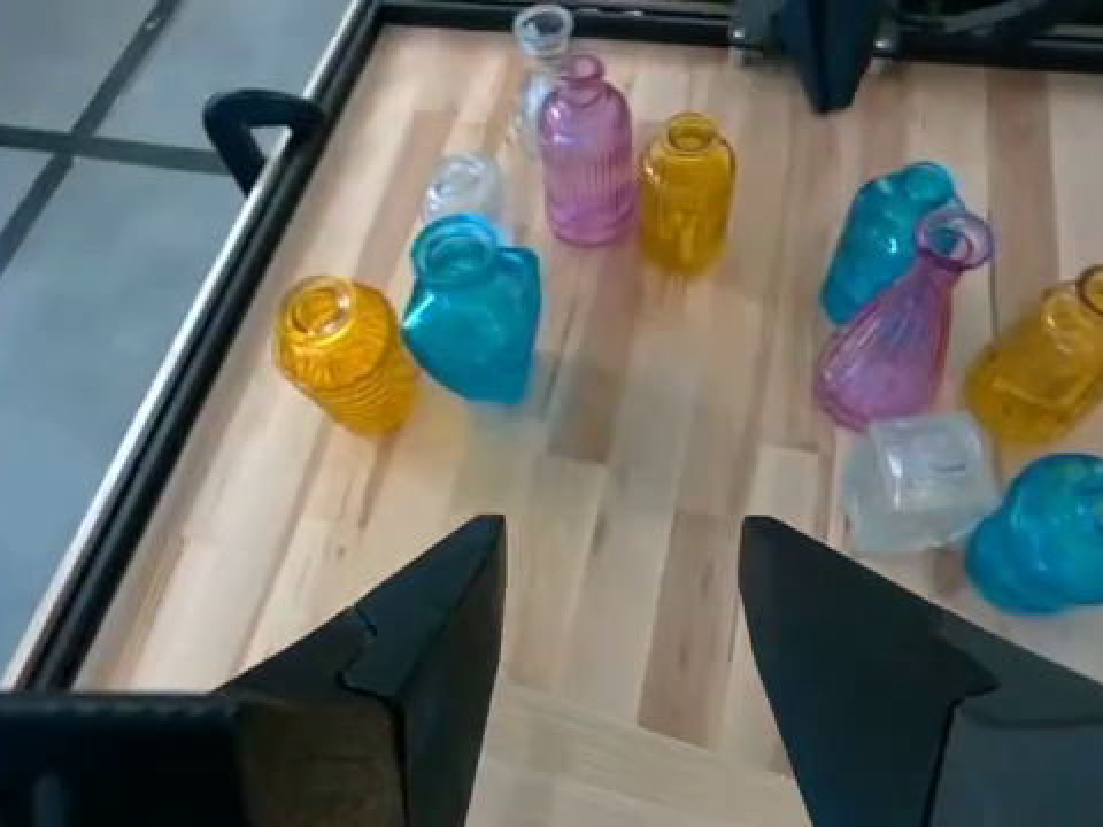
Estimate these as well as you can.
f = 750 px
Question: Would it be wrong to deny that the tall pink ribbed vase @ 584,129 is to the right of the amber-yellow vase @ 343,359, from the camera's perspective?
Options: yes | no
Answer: yes

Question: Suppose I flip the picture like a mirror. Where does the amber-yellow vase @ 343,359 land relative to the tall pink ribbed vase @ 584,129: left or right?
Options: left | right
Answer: right

